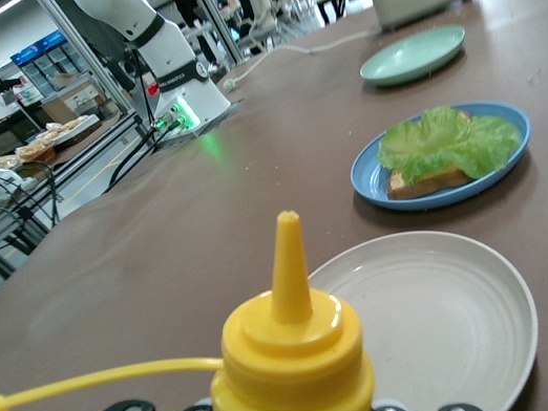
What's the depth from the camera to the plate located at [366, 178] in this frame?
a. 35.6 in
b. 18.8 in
b.
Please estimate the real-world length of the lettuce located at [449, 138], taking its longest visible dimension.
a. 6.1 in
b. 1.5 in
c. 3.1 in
a.
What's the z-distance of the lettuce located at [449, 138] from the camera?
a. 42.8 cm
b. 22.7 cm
a.
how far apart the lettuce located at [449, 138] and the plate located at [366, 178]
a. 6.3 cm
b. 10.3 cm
b.
